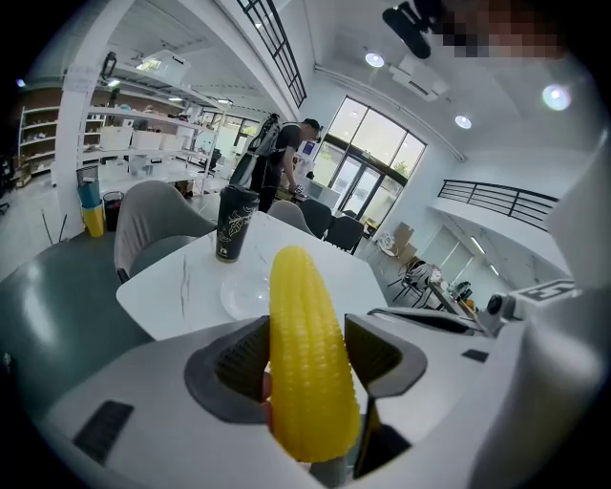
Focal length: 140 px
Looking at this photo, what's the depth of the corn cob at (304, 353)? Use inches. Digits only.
3.4
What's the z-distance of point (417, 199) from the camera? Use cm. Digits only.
421.6
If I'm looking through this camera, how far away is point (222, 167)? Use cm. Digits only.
418.1
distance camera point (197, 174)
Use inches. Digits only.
86.1
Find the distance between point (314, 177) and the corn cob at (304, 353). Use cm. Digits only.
526.7
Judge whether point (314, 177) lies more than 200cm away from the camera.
Yes
